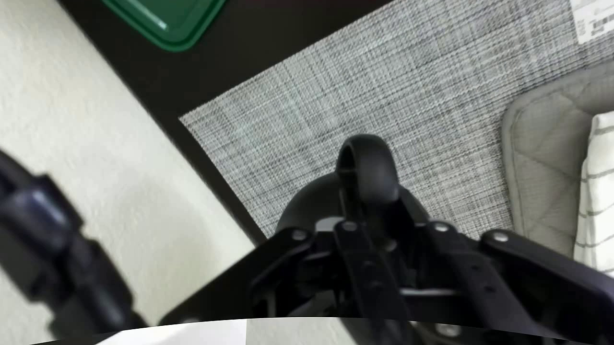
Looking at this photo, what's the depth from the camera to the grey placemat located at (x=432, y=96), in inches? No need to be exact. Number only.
12
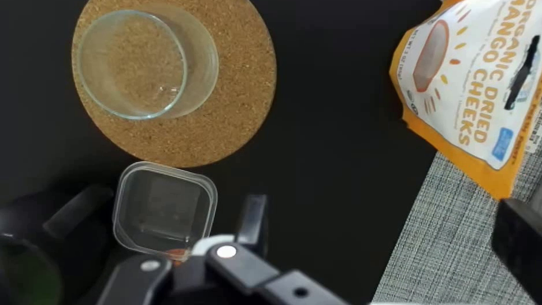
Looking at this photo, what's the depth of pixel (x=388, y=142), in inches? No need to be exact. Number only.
16
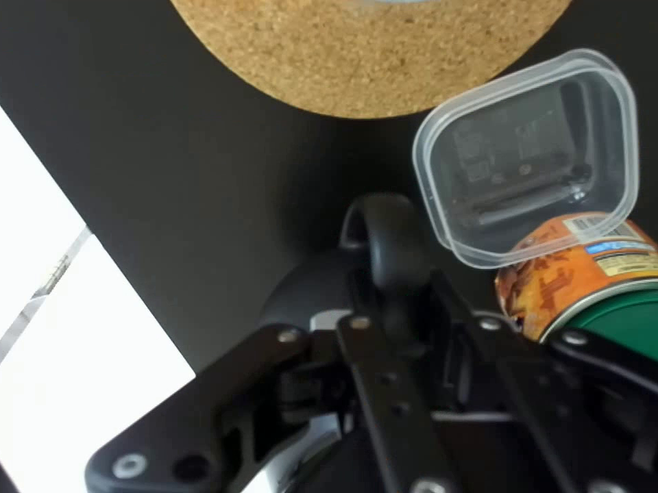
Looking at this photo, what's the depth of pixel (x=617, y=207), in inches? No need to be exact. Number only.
9
